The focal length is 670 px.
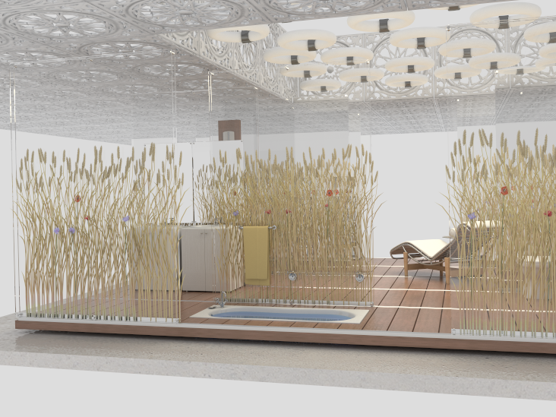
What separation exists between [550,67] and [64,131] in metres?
4.48

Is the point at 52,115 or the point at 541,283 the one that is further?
the point at 52,115

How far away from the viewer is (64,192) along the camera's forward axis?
666 cm

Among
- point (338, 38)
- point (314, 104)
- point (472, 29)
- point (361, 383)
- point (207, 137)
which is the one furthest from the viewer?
point (338, 38)

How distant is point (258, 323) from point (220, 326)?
14.1 inches

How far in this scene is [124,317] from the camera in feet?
21.4

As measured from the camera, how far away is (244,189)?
7.48 m

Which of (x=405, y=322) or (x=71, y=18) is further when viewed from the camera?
(x=405, y=322)

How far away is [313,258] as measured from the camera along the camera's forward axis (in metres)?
7.31

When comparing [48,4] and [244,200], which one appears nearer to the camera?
[48,4]

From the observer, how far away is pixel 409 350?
592 centimetres

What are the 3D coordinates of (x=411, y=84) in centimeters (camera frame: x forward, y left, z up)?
(1162, -229, 213)

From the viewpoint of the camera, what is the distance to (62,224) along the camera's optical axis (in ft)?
21.9

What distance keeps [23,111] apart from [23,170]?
0.60 meters

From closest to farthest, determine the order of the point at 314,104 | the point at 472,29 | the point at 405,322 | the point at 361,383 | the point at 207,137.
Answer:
the point at 361,383
the point at 472,29
the point at 405,322
the point at 314,104
the point at 207,137

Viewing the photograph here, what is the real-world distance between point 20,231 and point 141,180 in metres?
1.45

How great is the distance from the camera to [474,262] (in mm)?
5674

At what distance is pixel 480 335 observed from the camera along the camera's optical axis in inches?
224

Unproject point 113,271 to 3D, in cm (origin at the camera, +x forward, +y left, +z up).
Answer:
(655, 161, -62)

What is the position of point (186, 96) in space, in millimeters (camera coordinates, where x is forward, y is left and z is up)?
(8964, 1226, 1505)

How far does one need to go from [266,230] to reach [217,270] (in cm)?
76

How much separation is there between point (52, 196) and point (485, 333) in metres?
4.28

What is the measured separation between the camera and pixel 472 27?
5.61 m
